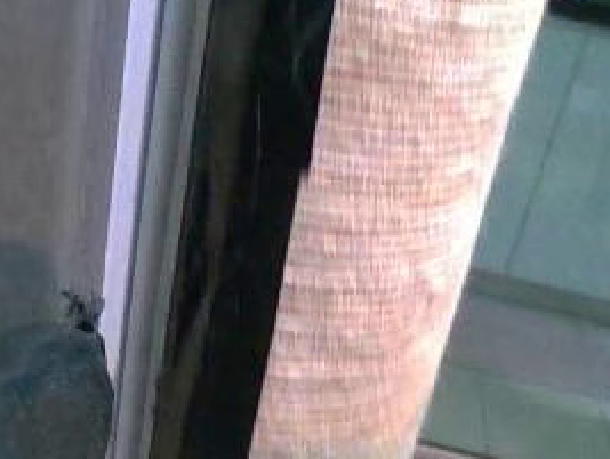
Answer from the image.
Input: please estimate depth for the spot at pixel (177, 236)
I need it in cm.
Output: Its depth is about 10.2 centimetres.
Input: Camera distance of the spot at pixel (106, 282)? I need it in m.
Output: About 0.102 metres.
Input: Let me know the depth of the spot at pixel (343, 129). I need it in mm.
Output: The depth is 106 millimetres.
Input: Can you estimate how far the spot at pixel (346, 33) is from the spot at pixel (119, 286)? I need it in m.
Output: I get 0.037 metres.
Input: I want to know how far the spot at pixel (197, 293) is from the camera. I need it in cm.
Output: Close to 10.6 centimetres.
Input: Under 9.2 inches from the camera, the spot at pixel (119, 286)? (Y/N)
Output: Y
